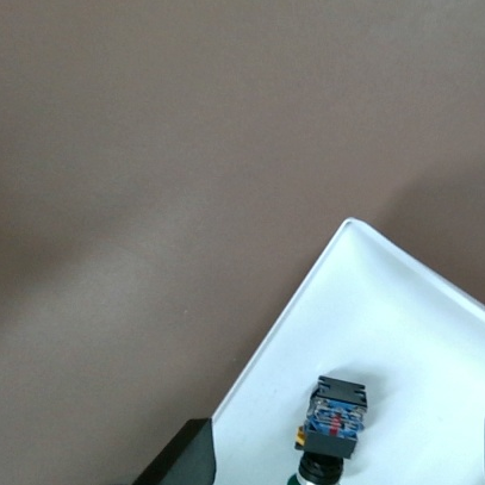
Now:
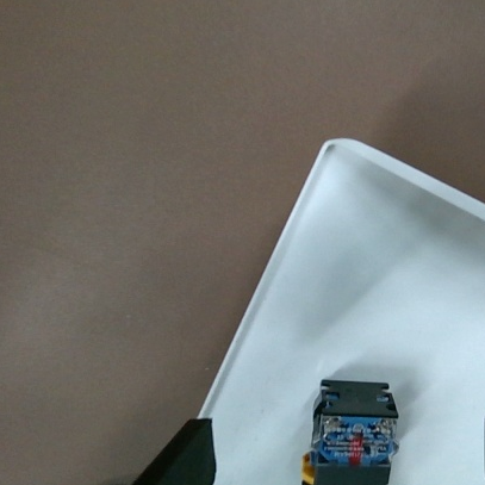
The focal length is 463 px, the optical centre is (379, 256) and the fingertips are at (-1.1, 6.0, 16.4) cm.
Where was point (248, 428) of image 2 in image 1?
[263, 401]
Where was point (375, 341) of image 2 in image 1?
[361, 355]
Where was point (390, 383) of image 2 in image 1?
[366, 385]
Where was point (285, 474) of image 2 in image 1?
[285, 435]
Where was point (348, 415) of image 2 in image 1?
[333, 399]
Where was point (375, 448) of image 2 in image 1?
[349, 426]
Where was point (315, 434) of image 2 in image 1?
[309, 409]
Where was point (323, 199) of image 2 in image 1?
[338, 257]
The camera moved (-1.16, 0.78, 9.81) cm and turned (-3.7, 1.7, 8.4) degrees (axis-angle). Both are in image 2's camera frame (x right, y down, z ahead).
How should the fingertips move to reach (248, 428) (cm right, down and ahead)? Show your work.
Match in image 1: (263, 401)
Lens distortion: small
Corrected for the turn = (263, 401) rotated by (3.7, -1.7, -8.4) degrees = (271, 386)
Shift in y = 386 - 428 = -42 px
Pixels from centre = 386 - 256 = 130 px
Depth = (focal length * move down - pixels from centre * move ahead) / shift = (463 * 0.78 - 130 * 9.81) / (-42) = (361.14 - 1275.3) / (-42) = -914.16 / (-42) = 21.8 cm
Right of the camera = (x - centre x) * depth / focal length = (248 - 379) * 21.8 / 463 = -6.2 cm
Down from the camera = (y - centre y) * depth / focal length = (428 - 256) * 21.8 / 463 = 8.1 cm
Offset = (right, down, depth) - fingertips = (-6.2, 8.1, 21.8) - (-1.1, 6.0, 16.4) = (-5.1, 2.1, 5.4) cm
Would closing now pinch that exact spot? no
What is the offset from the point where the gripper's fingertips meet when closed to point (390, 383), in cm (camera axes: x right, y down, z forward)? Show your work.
Match in image 1: (366, 385)
Lens distortion: small
Corrected for the turn = (366, 385) rotated by (3.7, -1.7, -8.4) degrees = (369, 355)
Shift in y = 355 - 383 = -28 px
Pixels from centre = 355 - 256 = 99 px
Depth = (focal length * move down - pixels from centre * move ahead) / shift = (463 * 0.78 - 99 * 9.81) / (-28) = (361.14 - 971.19) / (-28) = -610.05 / (-28) = 21.8 cm
Right of the camera = (x - centre x) * depth / focal length = (390 - 379) * 21.8 / 463 = 0.5 cm
Down from the camera = (y - centre y) * depth / focal length = (383 - 256) * 21.8 / 463 = 6.0 cm
Offset = (right, down, depth) - fingertips = (0.5, 6.0, 21.8) - (-1.1, 6.0, 16.4) = (1.6, 0.0, 5.4) cm
Would closing now pinch that exact spot? no
